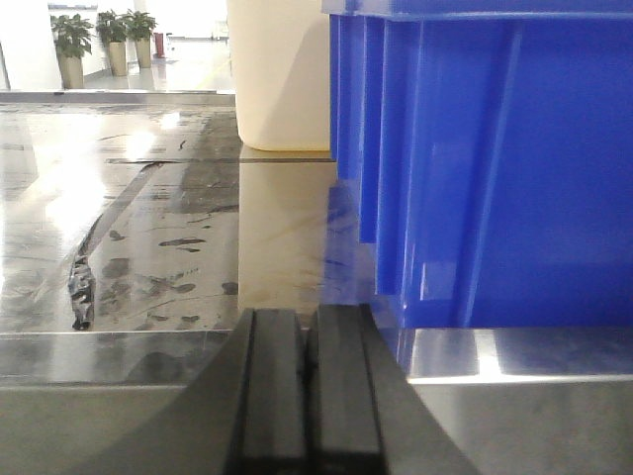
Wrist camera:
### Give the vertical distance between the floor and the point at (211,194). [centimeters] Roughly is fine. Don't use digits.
zero centimetres

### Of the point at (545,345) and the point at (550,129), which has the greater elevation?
the point at (550,129)

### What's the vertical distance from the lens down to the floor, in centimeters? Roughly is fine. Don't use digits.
sixteen centimetres

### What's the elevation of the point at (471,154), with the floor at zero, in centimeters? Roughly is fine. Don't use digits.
ten centimetres

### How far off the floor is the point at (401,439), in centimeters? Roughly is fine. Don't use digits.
ten centimetres

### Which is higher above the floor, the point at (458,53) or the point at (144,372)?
the point at (458,53)

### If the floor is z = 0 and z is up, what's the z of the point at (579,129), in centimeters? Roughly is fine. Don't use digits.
eleven centimetres

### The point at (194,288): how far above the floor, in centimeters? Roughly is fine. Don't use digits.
zero centimetres

